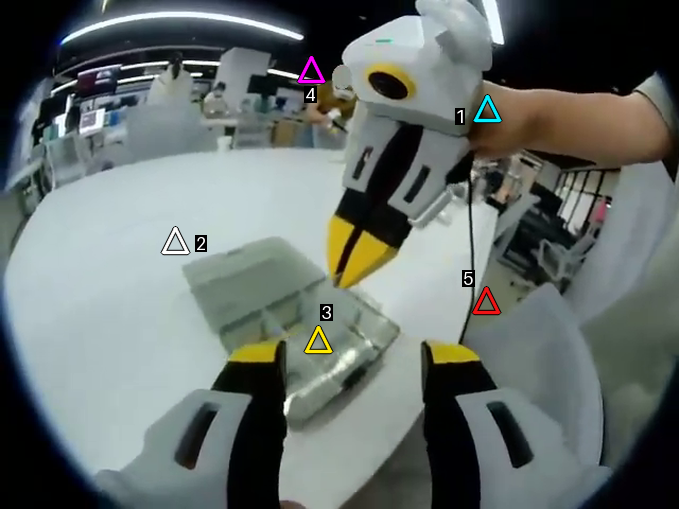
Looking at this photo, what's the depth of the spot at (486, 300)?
1.957 meters
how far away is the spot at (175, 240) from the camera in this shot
0.323 meters
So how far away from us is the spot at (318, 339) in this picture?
0.256 meters
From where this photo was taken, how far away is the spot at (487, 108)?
0.115 meters
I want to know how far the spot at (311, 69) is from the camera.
3.441 meters
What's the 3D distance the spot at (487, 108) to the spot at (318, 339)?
0.288 meters
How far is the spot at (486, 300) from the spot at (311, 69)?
4.880 meters
